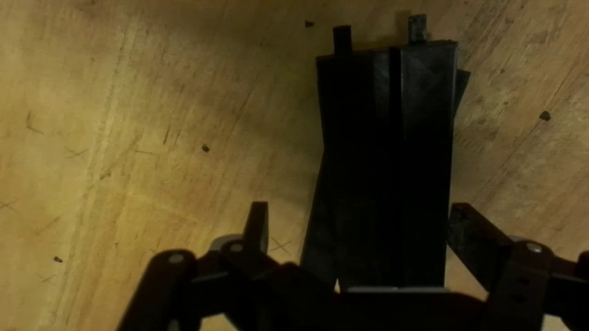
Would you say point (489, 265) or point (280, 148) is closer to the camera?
point (489, 265)

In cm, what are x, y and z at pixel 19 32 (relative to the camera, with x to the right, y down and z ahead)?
(-14.8, -7.2, 18.1)

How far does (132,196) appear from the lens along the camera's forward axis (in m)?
0.22

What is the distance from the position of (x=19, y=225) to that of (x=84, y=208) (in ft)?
0.16

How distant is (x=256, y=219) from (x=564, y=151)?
0.620ft

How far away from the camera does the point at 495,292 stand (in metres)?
0.09

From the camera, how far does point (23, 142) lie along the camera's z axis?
0.21 metres

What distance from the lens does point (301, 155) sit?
0.21 meters

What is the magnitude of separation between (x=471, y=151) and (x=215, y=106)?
0.15 m

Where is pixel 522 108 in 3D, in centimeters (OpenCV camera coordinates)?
(12.7, -3.3, 19.1)

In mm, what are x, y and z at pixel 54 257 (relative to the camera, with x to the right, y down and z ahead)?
(-173, 64, 242)

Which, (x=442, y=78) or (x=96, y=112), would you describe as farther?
(x=96, y=112)

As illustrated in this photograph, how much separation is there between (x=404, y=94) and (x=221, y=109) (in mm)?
101

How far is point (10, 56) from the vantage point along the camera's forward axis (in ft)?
0.61

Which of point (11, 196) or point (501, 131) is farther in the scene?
point (11, 196)

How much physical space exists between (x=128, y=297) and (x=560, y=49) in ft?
1.05

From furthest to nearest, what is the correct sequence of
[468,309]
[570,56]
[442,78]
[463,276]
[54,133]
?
[463,276] → [54,133] → [570,56] → [442,78] → [468,309]

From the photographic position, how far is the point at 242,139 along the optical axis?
203 mm

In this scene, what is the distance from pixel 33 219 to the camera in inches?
9.00

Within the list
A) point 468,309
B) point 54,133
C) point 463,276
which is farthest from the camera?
point 463,276

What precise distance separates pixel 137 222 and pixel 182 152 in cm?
6.3

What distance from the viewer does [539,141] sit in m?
0.20

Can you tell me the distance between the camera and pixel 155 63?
0.19m
